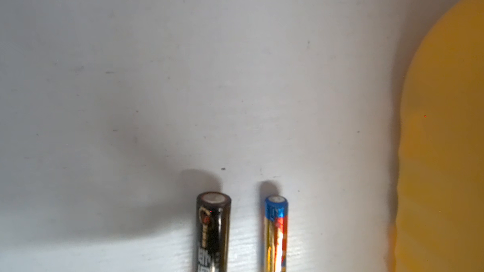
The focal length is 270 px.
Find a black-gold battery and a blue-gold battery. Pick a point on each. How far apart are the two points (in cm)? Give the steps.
Black-gold battery: pixel (213, 202), depth ≈ 10.3 cm
Blue-gold battery: pixel (275, 217), depth ≈ 11.1 cm
Offset across the image ≈ 2.6 cm
Depth offset = 11.1 - 10.3 = 0.8 cm
Distance = √(offset across the image² + depth offset²) = √(2.6² + 0.8²) = 2.7 cm
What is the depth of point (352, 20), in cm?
10.4
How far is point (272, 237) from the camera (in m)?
0.113
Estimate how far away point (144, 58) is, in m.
0.098
